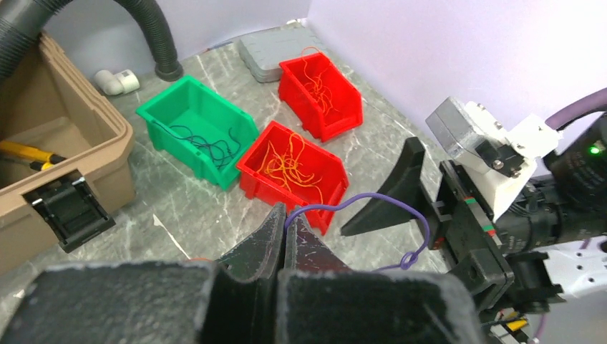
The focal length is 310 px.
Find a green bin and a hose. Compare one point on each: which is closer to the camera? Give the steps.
Green bin: at (201, 128), depth ≈ 58.7 cm
Hose: at (26, 14), depth ≈ 35.2 cm
Compare the depths: 35.2 < 58.7
Closer: hose
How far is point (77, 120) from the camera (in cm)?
47.3
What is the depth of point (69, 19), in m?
0.461
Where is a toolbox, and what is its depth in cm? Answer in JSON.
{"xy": [59, 200], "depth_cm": 31.8}
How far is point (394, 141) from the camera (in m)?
0.723
